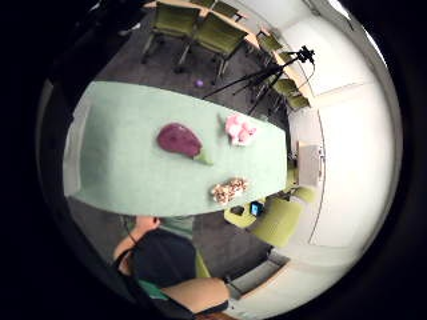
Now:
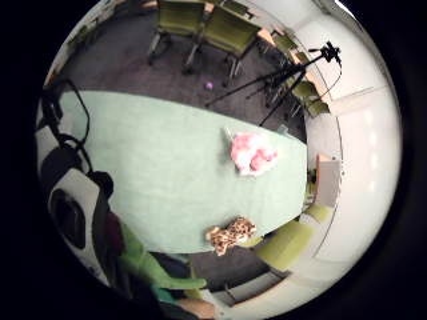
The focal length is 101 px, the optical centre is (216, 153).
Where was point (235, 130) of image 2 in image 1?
[227, 114]
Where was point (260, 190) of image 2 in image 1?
[247, 160]
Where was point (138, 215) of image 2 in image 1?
[158, 175]
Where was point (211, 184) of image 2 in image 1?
[212, 151]
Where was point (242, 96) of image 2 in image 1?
[229, 93]
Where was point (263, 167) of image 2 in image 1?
[248, 139]
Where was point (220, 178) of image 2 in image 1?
[218, 147]
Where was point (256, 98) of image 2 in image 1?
[242, 94]
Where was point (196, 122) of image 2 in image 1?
[200, 108]
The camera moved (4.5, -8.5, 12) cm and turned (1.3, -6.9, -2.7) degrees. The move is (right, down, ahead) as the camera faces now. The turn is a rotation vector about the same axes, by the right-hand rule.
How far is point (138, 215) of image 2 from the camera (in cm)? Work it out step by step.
Match in image 1: (158, 175)
Lens distortion: too large to triangulate
Depth by eye ~ 17.9 cm
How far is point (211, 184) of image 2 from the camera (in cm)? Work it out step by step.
Match in image 1: (212, 151)
Lens distortion: small
Corrected for the turn = (212, 151) rotated by (-1.3, 6.9, 2.7) degrees = (224, 153)
Parallax in y = 153 - 184 = -31 px
Pixels from centre = 153 - 153 = 0 px
Depth = (focal length * move down - pixels from centre * move ahead) / parallax = (101 * (-8.5) - 0 * 12) / (-31) = (-858.5 - 0) / (-31) = -858.5 / (-31) = 27.7 cm
